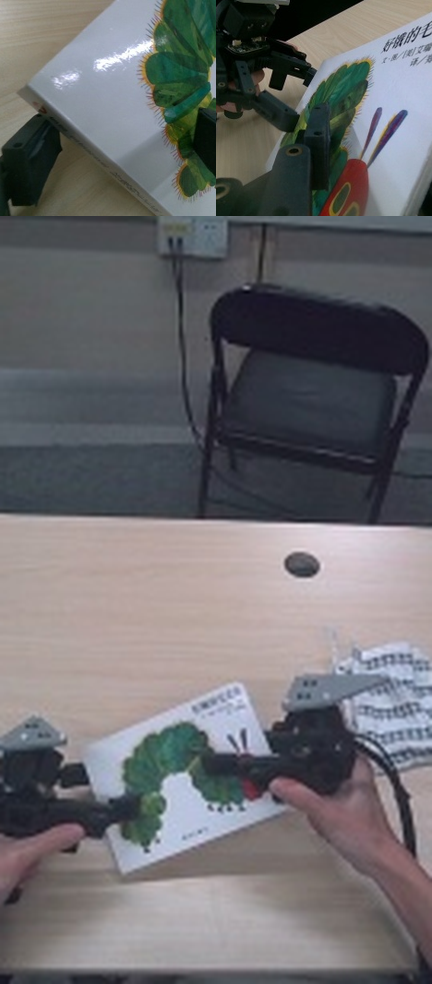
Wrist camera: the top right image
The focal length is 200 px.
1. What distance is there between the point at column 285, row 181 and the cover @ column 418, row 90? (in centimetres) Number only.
5.5
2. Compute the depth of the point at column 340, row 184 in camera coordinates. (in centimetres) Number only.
8.3
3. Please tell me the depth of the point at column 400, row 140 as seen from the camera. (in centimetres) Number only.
6.8
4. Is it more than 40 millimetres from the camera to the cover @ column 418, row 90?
Yes
